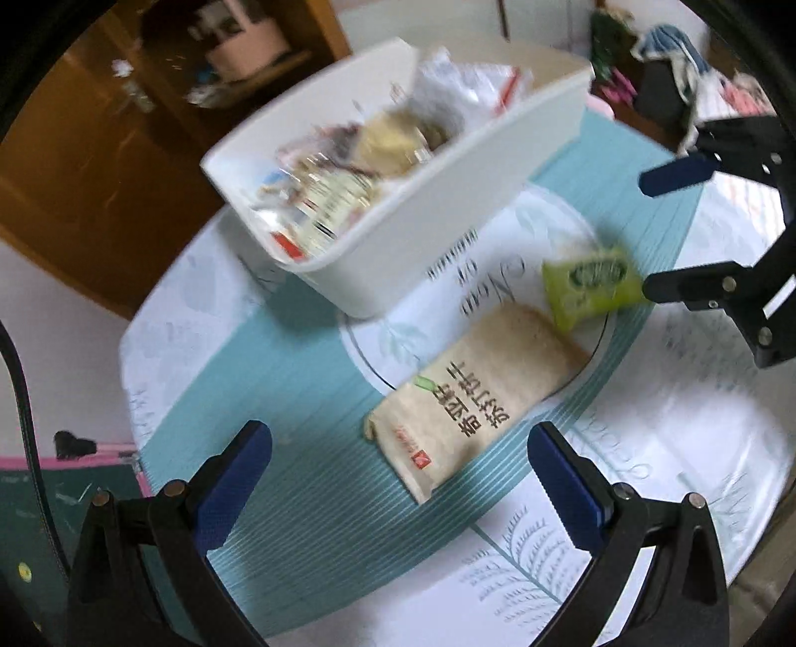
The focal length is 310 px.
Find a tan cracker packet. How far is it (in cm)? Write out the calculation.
Location: (476, 398)
Endpoints: (440, 353), (506, 432)
Apparent size = √((506 - 440)² + (432 - 353)²) = 103 px
True size ≈ 5.9 cm
Distance from the camera = focal length × true size / apparent size = 310 × 5.9 / 103 = 17.8 cm
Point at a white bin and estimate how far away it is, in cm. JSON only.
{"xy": [428, 239], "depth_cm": 18.0}
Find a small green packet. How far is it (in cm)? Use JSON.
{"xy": [592, 285], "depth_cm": 16.2}
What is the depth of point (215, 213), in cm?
117.3
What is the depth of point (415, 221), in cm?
15.7
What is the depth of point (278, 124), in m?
0.256
